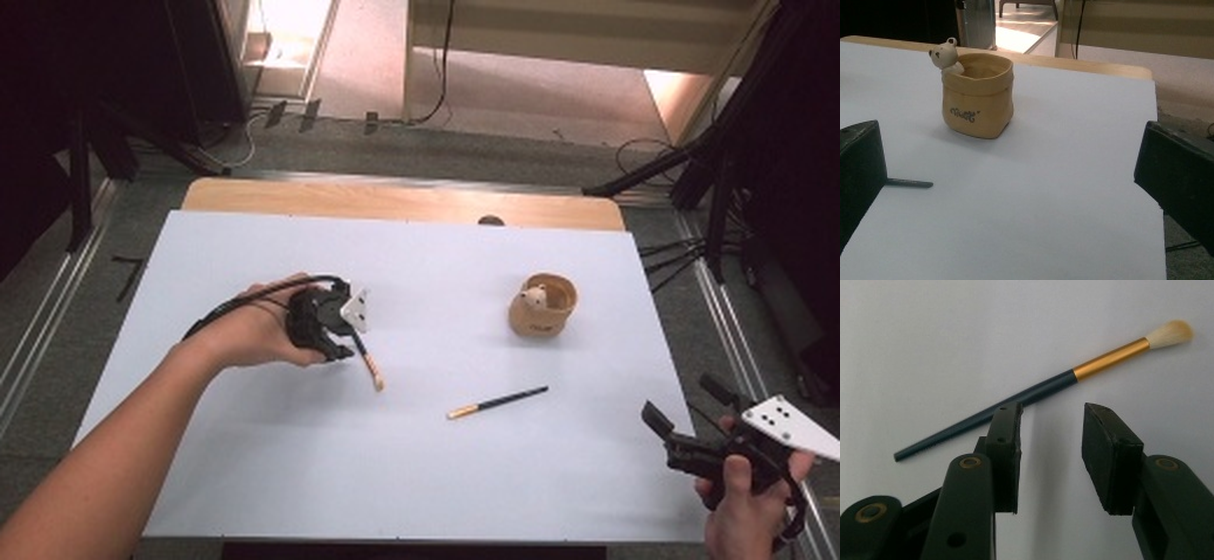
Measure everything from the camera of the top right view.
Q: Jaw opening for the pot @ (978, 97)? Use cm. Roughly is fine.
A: 7
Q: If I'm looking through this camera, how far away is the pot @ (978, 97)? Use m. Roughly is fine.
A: 0.27
